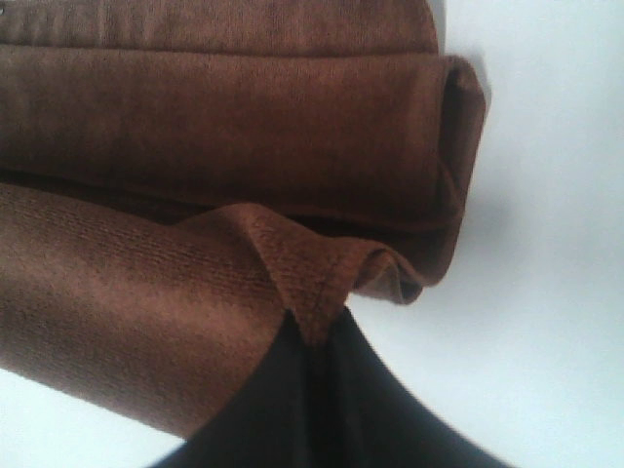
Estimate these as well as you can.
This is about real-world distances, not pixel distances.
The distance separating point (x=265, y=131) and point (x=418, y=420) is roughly 6.5 in.
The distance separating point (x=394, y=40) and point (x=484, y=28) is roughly 1.3 in.
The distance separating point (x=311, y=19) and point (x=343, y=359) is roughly 6.3 in.
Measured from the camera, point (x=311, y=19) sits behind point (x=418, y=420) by 5.4 in.
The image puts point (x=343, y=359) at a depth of 3.6 in.
